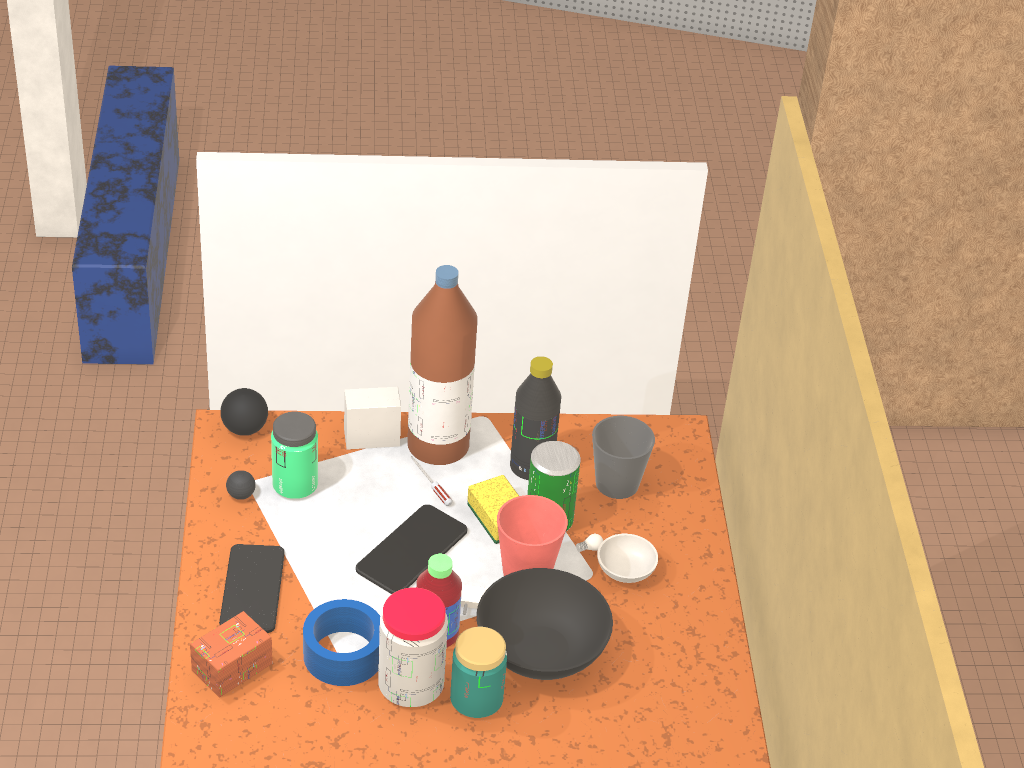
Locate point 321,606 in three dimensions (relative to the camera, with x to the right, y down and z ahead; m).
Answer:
(-0.241, 0.281, 2.501)

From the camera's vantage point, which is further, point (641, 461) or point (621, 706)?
point (641, 461)

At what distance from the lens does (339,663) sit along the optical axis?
2.440 m

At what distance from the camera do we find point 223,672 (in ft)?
7.937

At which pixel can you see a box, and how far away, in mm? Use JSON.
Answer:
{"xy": [372, 417], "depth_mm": 2749}

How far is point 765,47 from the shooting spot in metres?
4.853

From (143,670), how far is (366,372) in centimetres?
62.9

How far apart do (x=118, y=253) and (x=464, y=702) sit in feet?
5.211

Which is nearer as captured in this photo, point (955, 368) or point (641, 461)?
point (641, 461)

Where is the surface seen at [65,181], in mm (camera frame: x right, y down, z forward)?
(-909, -412, 4031)

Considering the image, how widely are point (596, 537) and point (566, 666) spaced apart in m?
0.217

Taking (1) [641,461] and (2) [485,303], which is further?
(2) [485,303]

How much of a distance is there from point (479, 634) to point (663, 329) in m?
0.900

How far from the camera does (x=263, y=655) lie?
2.463m

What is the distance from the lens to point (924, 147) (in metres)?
3.406

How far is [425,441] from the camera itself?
2746 millimetres

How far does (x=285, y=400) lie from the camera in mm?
3229

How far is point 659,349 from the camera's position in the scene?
319.5 cm
